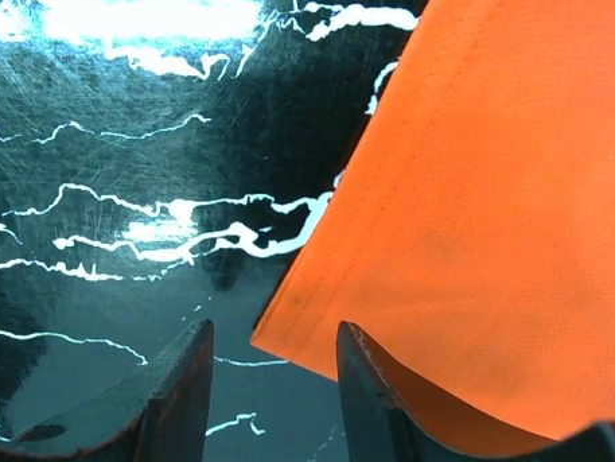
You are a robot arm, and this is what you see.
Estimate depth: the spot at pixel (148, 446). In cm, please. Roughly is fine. roughly 8 cm
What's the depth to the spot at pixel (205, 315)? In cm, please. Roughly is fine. roughly 16 cm
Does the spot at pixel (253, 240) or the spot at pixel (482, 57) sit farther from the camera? the spot at pixel (253, 240)
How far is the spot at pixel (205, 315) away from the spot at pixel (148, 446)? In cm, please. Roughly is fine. roughly 9 cm
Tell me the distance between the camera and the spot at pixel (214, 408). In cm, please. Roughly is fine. roughly 18 cm
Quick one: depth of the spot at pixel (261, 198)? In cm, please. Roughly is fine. roughly 15 cm
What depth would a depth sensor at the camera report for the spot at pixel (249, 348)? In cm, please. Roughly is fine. roughly 17 cm
